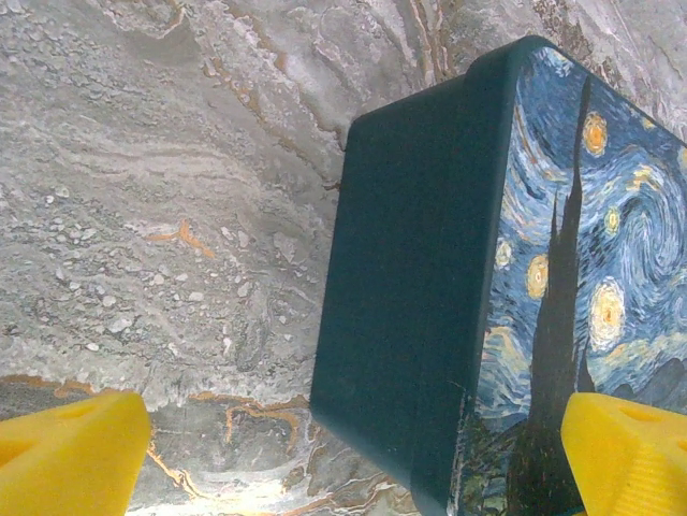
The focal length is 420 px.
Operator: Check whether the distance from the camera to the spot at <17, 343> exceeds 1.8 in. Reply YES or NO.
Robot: YES
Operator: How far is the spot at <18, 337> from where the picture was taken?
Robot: 4.3 in
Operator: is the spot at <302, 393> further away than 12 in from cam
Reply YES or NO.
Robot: NO
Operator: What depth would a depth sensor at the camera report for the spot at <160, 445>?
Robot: 5.1 in
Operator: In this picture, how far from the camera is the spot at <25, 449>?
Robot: 2.7 in
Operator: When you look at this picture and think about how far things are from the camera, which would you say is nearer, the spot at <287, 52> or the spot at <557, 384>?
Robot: The spot at <557, 384>
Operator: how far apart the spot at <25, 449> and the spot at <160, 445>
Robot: 2.6 in
